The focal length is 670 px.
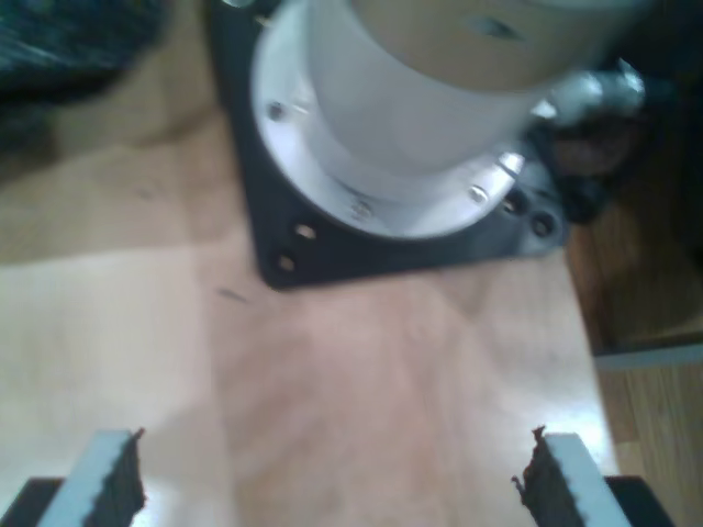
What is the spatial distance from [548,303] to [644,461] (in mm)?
896

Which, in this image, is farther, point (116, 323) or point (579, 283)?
point (579, 283)

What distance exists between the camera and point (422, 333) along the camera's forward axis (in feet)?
0.973

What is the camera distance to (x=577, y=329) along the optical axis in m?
0.311

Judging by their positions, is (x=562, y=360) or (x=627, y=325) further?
(x=627, y=325)

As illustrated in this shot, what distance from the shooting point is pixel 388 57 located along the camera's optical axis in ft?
0.589

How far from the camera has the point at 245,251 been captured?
28.7 centimetres

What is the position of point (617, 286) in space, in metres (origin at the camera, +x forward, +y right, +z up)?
(1.058, 0.416, -0.027)

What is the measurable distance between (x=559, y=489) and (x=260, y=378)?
184mm

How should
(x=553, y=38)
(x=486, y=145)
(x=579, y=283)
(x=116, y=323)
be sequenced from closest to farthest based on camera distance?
(x=553, y=38), (x=486, y=145), (x=116, y=323), (x=579, y=283)

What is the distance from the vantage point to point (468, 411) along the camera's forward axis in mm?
295

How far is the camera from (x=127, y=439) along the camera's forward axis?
122 millimetres

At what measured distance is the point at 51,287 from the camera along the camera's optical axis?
270 mm

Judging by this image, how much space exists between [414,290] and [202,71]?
13.4 centimetres

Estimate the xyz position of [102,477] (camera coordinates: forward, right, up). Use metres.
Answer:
(0.111, -0.041, -0.034)

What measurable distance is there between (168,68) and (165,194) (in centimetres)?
5.7

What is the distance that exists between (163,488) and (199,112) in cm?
15.7

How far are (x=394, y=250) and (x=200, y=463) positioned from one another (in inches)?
4.60

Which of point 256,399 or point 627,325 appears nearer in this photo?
point 256,399

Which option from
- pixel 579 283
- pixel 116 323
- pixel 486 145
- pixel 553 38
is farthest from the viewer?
pixel 579 283

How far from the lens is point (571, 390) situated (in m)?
0.305

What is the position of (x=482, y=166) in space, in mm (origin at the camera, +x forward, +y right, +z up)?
(223, 43, 34)

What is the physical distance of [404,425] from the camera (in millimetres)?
288
